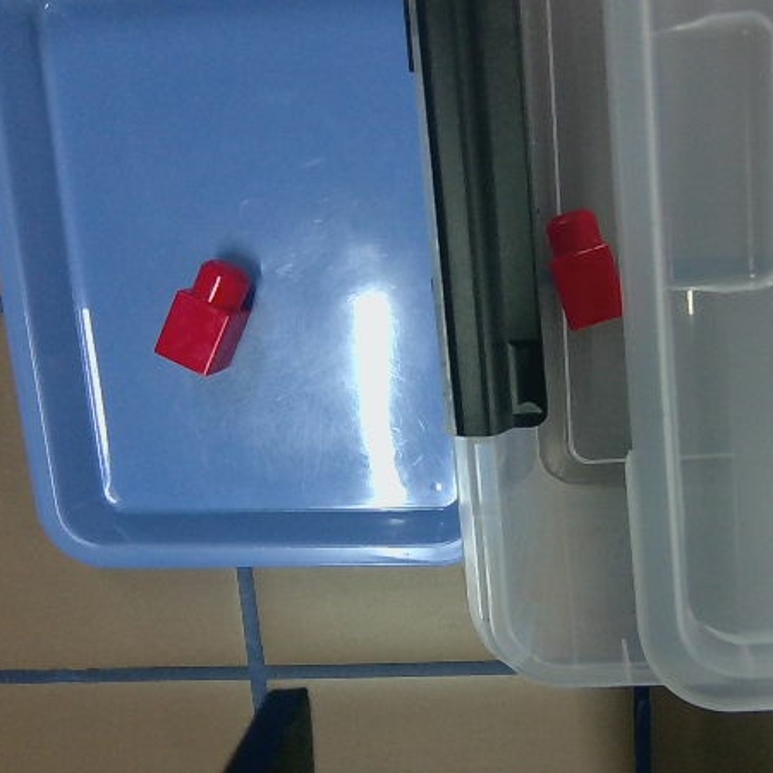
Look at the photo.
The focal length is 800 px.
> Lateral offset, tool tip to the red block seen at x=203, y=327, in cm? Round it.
left by 16
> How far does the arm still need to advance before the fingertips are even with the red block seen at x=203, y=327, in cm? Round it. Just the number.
27
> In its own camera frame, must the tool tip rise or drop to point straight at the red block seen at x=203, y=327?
up
